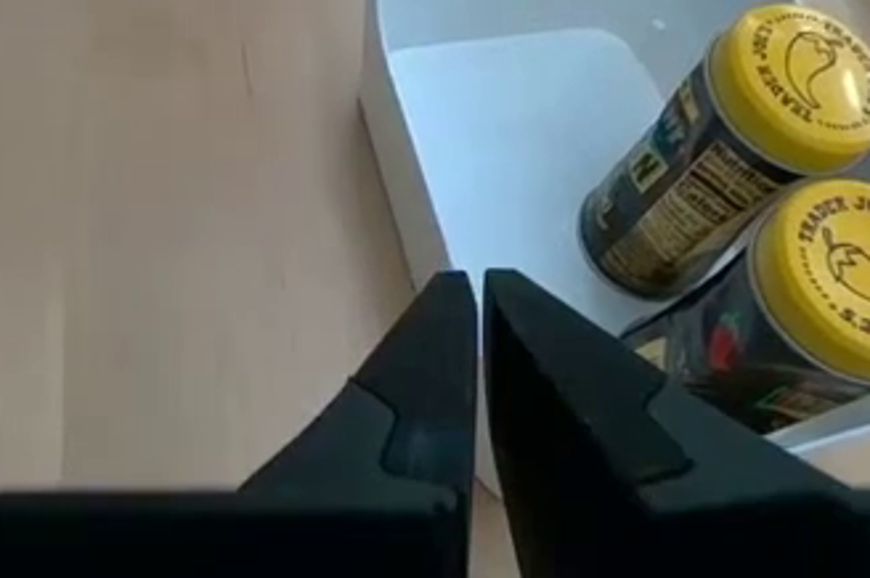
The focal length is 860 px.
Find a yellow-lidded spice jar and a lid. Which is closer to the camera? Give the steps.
Yellow-lidded spice jar: at (775, 115), depth ~ 21.8 cm
Lid: at (858, 274), depth ~ 19.7 cm
Compare the depths: 19.7 < 21.8
Closer: lid
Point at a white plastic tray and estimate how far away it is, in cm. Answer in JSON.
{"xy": [534, 41], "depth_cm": 35.7}
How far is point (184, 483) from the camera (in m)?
0.257
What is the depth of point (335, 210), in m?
0.310
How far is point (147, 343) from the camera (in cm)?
27.6
